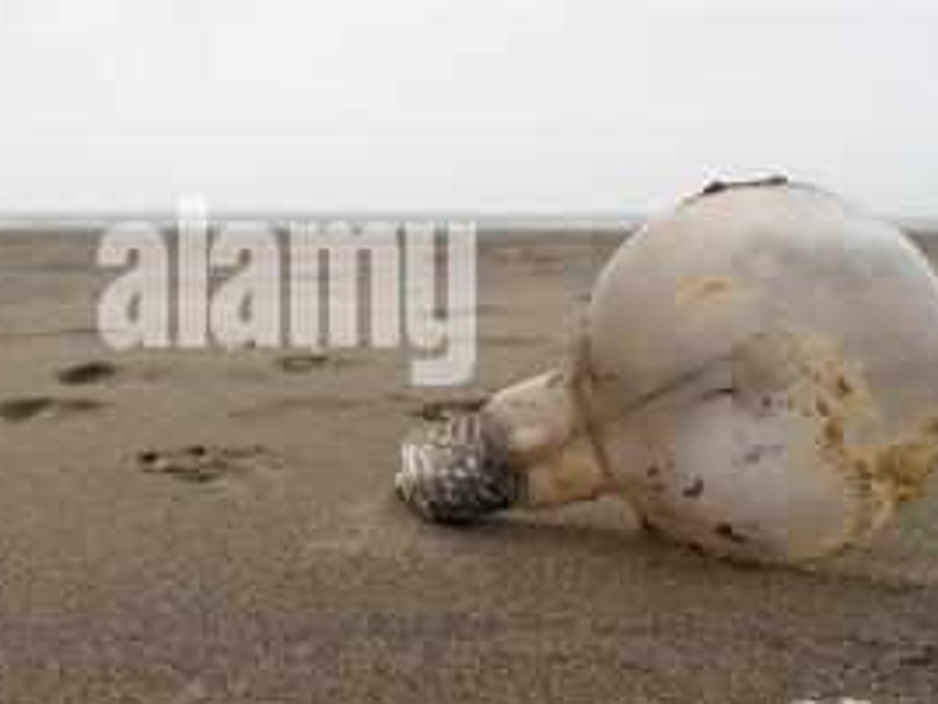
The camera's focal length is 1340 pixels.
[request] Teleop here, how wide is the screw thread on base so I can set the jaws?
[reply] Just about 2.7 cm.
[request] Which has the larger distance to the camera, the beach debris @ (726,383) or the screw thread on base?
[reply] The farther one is the screw thread on base.
